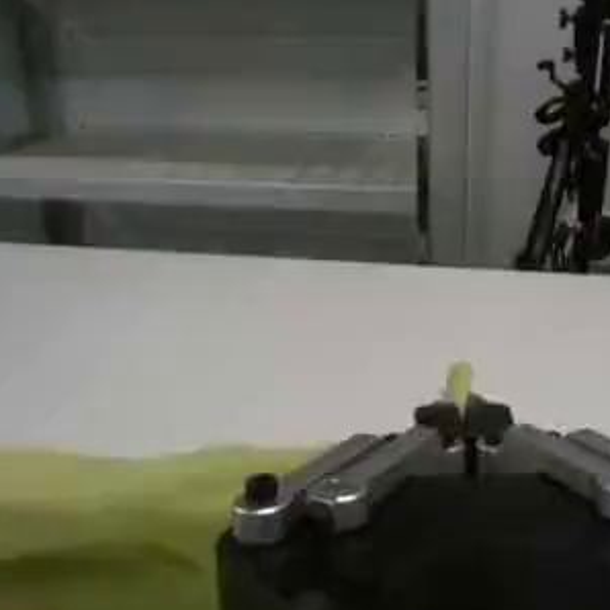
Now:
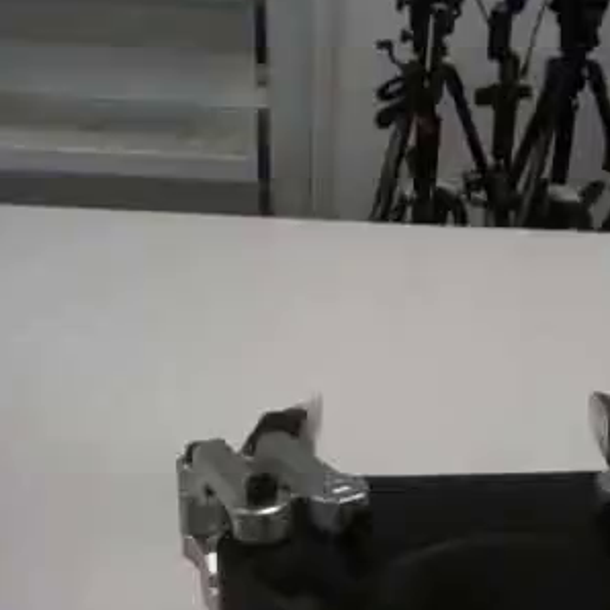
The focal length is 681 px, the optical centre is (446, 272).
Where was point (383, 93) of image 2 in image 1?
[543, 115]
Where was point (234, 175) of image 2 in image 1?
[393, 205]
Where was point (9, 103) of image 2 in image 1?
[186, 137]
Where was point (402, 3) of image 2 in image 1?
[566, 20]
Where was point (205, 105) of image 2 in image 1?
[364, 133]
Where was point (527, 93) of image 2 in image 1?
out of view
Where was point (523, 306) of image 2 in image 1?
out of view
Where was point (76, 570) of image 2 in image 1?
out of view
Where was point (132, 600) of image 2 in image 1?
out of view
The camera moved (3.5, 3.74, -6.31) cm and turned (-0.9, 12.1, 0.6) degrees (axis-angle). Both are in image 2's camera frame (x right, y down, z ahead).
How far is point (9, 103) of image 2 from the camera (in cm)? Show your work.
In image 1: (186, 137)
Lens distortion: too large to triangulate
Depth ≈ 131.0 cm
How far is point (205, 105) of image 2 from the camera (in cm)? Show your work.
In image 1: (364, 133)
Lens distortion: small
Without the rotation = (364, 133) rotated by (0.9, -12.1, -0.6) degrees = (210, 116)
Disparity in y = 116 - 105 = 11 px
Pixels from centre = 116 - 272 = -156 px
Depth = (focal length * move down - pixels from centre * move ahead) / disparity = (681 * 3.74 - (-156) * (-6.31)) / 11 = (2546.94 - 984.36) / 11 = 1562.58 / 11 = 142.1 cm
